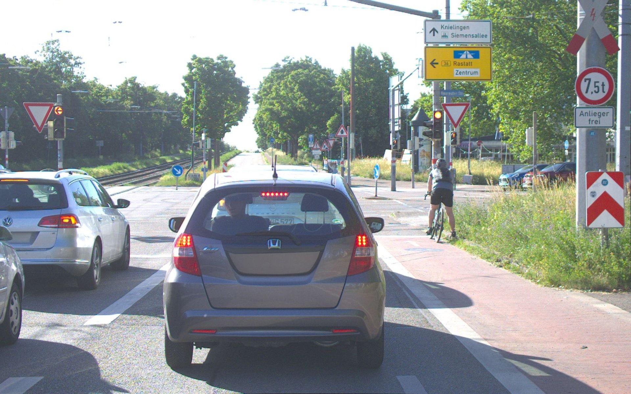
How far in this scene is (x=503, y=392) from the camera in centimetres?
779

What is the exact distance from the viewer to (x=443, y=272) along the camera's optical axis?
664 inches

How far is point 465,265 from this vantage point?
18.0m

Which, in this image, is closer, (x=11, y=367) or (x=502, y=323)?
(x=11, y=367)

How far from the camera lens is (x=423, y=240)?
23329 millimetres

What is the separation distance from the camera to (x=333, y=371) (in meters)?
8.56

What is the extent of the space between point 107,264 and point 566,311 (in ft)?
19.1

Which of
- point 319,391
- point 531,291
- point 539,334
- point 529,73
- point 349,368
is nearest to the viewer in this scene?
point 319,391

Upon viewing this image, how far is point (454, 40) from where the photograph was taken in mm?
32199

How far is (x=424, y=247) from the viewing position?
2151cm

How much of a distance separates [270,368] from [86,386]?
1407 mm

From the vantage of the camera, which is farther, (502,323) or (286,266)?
(502,323)

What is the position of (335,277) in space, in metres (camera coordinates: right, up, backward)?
(0.16, -0.61, -8.13)

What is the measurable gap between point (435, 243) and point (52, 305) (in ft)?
37.6

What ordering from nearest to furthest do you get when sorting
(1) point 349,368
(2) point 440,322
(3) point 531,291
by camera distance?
(1) point 349,368 < (2) point 440,322 < (3) point 531,291

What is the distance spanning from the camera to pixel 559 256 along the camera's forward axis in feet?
50.3

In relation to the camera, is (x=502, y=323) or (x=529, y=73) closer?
(x=502, y=323)

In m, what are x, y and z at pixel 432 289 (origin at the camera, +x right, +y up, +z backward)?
(1.54, -1.24, -14.52)

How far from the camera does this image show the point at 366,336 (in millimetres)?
8143

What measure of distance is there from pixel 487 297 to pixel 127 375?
6387 mm

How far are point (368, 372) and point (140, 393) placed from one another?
1.79 metres

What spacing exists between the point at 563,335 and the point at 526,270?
6.42 m

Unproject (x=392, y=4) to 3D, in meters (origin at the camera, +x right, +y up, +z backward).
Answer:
(2.24, 5.29, -31.78)
